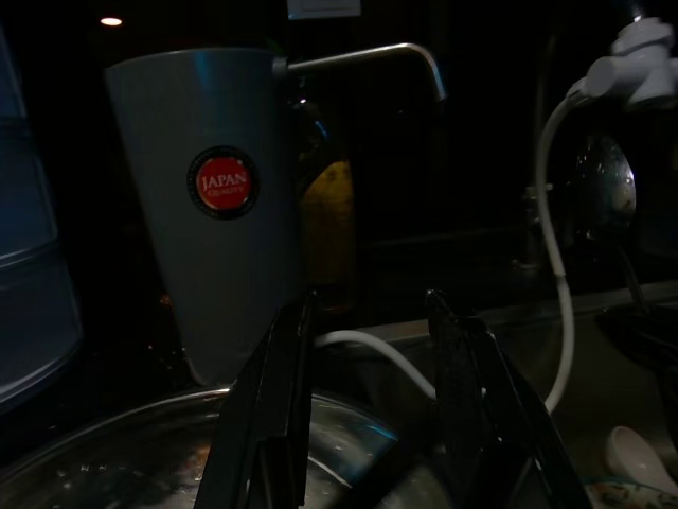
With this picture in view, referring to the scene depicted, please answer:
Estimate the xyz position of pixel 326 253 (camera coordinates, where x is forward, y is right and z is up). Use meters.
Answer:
(0.457, -0.010, 0.004)

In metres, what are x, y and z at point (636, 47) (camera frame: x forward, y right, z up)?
(0.302, 0.219, 0.154)

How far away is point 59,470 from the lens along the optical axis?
0.582 feet

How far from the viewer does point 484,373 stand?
0.076 meters

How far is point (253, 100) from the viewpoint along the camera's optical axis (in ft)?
0.905

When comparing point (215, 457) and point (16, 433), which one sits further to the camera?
point (16, 433)

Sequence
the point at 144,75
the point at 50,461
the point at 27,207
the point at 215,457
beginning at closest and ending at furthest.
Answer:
the point at 215,457, the point at 50,461, the point at 144,75, the point at 27,207

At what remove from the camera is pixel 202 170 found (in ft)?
0.895

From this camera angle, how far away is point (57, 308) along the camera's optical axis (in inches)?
14.22

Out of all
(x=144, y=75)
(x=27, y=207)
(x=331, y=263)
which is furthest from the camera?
(x=331, y=263)

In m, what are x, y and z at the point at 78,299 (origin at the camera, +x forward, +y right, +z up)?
(0.393, -0.242, -0.040)

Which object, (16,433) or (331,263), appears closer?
(16,433)

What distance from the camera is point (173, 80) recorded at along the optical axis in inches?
10.05

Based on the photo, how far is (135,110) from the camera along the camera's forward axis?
264 millimetres

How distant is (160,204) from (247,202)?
2.26 inches

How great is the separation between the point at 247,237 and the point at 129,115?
10.7 cm

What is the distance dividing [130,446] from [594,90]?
14.95 inches

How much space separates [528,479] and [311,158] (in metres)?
0.396

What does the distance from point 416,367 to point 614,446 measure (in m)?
0.261

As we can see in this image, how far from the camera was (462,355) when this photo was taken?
8.4cm

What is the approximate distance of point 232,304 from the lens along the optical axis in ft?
1.009

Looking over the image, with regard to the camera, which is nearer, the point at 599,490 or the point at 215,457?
the point at 215,457
